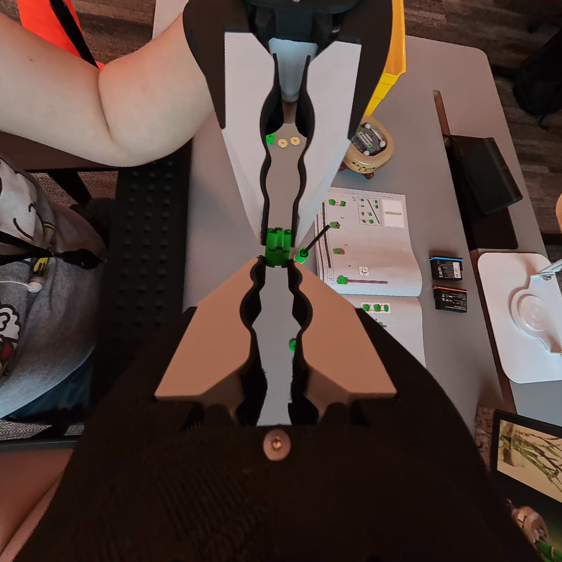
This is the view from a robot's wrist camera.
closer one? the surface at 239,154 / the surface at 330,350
the surface at 330,350
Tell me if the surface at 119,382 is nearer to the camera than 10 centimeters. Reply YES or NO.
YES
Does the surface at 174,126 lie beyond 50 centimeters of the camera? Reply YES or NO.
NO
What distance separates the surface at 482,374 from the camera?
~38.5 centimeters
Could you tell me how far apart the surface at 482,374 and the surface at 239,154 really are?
~48.9 centimeters
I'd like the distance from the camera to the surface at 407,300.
~39.0 centimeters
